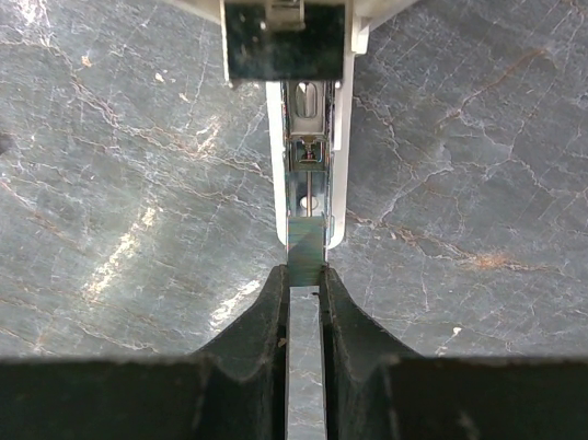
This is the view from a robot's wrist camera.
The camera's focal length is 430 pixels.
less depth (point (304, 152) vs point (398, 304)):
Point (304, 152).
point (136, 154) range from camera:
0.18 m.
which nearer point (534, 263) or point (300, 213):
Point (300, 213).
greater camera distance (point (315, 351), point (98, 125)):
Point (315, 351).
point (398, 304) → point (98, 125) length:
0.17 m.
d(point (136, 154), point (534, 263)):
0.19 m.
